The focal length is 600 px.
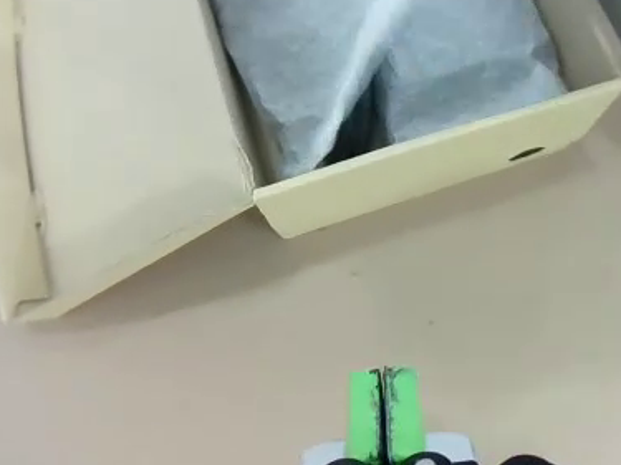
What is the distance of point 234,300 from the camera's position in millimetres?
408

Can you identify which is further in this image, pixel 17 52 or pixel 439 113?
pixel 17 52

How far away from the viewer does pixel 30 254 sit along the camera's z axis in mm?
416

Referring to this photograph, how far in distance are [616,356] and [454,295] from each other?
124 millimetres

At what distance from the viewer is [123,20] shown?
1.171 ft

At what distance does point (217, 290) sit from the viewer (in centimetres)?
41.0

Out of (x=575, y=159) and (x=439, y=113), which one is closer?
(x=439, y=113)

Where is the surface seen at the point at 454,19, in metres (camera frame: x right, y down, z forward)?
(0.087, -0.132, 0.350)

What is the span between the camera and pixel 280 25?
355mm

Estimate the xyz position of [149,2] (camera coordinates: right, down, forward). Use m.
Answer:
(-0.100, -0.137, 0.340)

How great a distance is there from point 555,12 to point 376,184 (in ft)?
0.528

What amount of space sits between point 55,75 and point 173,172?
173 mm

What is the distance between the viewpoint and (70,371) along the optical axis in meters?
0.411

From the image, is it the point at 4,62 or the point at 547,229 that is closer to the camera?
the point at 547,229

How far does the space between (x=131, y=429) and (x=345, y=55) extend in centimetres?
28.7

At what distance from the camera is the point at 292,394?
1.288ft

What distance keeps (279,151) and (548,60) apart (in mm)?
179

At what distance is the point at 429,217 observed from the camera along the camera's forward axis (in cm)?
40.5

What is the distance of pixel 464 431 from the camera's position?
377 mm

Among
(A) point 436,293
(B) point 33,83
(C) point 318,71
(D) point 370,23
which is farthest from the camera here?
(B) point 33,83

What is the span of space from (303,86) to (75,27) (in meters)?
0.184

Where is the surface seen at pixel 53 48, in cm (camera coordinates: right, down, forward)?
(-20.0, -13.6, 42.1)

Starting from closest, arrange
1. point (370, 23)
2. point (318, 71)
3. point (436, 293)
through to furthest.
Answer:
1. point (370, 23)
2. point (318, 71)
3. point (436, 293)
